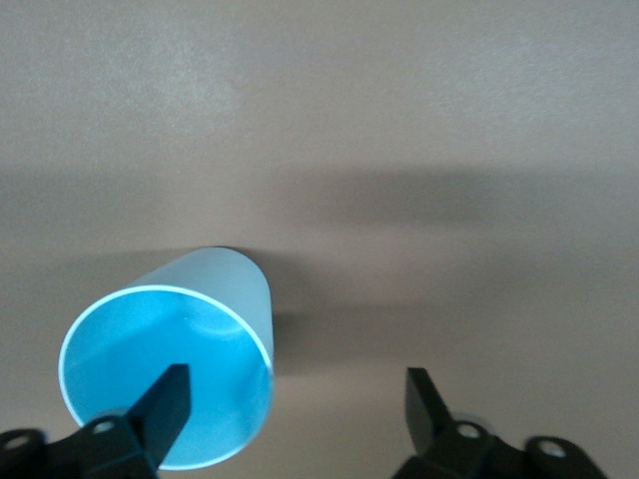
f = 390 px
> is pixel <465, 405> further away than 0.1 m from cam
Yes
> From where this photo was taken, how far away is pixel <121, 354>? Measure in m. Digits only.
0.167
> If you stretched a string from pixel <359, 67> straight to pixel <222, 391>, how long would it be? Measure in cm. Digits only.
17.0
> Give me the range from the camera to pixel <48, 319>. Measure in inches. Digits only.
8.6
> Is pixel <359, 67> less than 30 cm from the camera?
Yes
